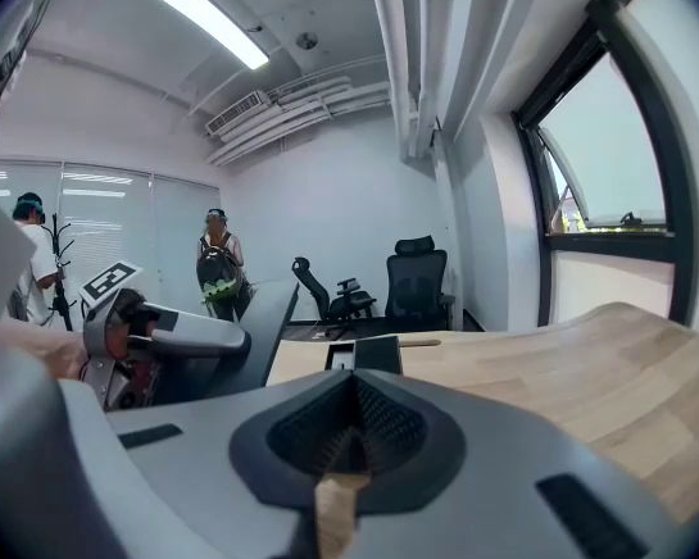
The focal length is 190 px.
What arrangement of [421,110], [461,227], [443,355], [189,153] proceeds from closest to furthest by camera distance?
[443,355] → [421,110] → [461,227] → [189,153]

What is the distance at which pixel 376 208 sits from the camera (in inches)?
83.28

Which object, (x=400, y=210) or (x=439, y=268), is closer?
(x=439, y=268)

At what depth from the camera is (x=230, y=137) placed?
6.337 ft

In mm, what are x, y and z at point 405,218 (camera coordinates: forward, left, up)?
(2049, -626, 677)

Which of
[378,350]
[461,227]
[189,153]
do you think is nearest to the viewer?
[378,350]

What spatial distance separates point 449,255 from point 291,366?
67.39 inches

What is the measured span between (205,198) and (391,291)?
9.008ft

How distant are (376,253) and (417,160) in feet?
3.817

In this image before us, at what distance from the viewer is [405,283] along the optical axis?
147.1cm

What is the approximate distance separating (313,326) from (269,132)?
8.340 feet

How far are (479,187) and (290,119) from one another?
217.8cm

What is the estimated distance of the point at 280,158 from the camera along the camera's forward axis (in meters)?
2.340

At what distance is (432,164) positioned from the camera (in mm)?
1869

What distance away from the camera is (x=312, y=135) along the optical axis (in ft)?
7.139

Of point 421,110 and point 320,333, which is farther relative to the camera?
point 320,333

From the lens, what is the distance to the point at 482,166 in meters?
1.054

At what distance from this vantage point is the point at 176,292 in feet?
6.002

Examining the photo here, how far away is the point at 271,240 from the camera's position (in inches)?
99.85

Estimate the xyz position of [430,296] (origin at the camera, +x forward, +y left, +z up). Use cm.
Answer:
(133.1, -58.1, -12.6)

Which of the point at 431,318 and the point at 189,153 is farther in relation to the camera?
the point at 189,153

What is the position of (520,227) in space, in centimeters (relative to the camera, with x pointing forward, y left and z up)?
(91.3, -101.7, 30.6)

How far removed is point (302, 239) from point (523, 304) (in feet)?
7.650
